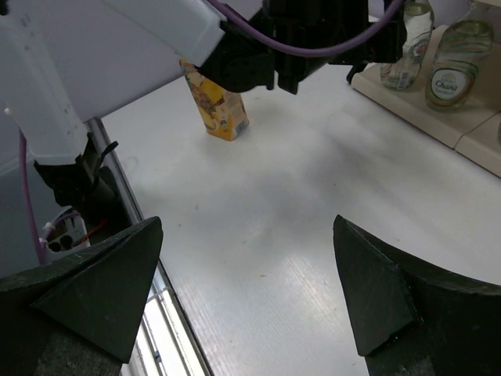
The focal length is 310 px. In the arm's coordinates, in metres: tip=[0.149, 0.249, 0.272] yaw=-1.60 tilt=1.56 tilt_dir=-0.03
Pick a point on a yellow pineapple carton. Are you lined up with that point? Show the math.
Yellow pineapple carton: pixel (221, 109)
Going straight down, the gripper lands at: (301, 345)
Gap right in the picture ≈ -0.099 m
Gap up in the picture ≈ 0.357 m
Picture right, in the arm's axes = (cos(yaw), sin(yaw)) = (cos(-1.60), sin(-1.60)) = (-0.029, -1.000)
Picture up, in the arm's axes = (-sin(yaw), cos(yaw)) = (1.000, -0.029)
Move = gap right * picture right + gap up * picture up = -0.099 * (-0.029, -1.000) + 0.357 * (1.000, -0.029) = (0.360, 0.089) m
New position = tip + move = (0.149, 0.249) + (0.360, 0.089) = (0.509, 0.338) m
Length of the move = sqrt(0.360^2 + 0.089^2) = 0.371 m
Lined up (within 0.02 m)? 0.371 >= 0.02, so no
